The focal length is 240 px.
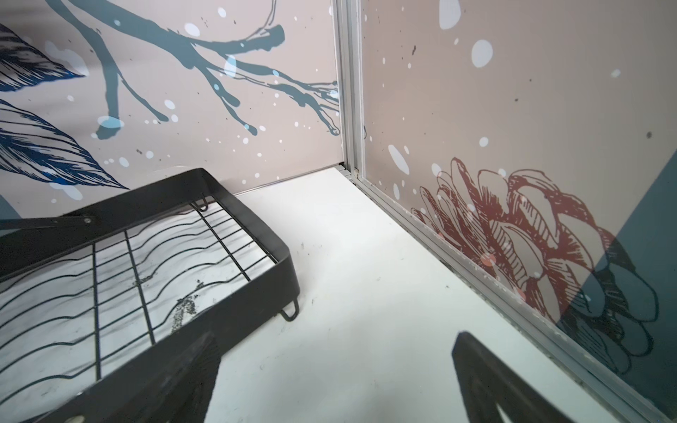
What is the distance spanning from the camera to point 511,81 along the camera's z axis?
8.77 inches

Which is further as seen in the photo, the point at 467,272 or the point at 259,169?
the point at 259,169

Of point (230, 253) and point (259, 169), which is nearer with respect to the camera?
point (230, 253)

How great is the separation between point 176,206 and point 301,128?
265 millimetres

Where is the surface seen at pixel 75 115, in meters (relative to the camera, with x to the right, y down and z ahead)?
(-0.387, -0.128, 0.351)

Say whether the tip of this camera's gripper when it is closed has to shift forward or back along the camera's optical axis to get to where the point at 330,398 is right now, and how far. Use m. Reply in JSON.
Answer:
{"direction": "forward", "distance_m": 0.090}

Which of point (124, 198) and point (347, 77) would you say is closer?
point (124, 198)

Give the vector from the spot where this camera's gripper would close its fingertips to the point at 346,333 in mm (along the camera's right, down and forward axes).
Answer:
(10, 60, 129)

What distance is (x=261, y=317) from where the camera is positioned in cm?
20.7

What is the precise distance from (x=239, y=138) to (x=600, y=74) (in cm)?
47.4

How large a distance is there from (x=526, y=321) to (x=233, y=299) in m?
0.31

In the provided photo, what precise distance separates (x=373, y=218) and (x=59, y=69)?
0.48m

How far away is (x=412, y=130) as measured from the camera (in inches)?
14.46

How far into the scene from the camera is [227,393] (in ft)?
0.63

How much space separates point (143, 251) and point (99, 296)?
0.07 meters

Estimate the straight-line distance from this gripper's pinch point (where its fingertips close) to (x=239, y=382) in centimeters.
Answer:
15.7

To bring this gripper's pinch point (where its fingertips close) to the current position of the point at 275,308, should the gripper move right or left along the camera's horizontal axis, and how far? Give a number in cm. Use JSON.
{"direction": "left", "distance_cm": 5.5}

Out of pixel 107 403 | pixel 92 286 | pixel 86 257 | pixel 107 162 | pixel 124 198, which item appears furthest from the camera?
pixel 107 162

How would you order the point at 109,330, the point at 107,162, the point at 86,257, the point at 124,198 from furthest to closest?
the point at 107,162 > the point at 124,198 > the point at 86,257 > the point at 109,330

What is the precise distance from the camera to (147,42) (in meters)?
0.35

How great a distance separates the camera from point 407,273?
27.2 cm

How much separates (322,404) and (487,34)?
0.34 m

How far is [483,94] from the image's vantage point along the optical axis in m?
0.25

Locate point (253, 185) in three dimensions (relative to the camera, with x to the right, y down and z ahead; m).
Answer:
(-0.178, -0.046, 0.505)

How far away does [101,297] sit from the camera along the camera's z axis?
0.827 feet

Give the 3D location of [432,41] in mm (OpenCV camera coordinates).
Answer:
(116, -189, 287)

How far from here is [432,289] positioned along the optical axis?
0.25 meters
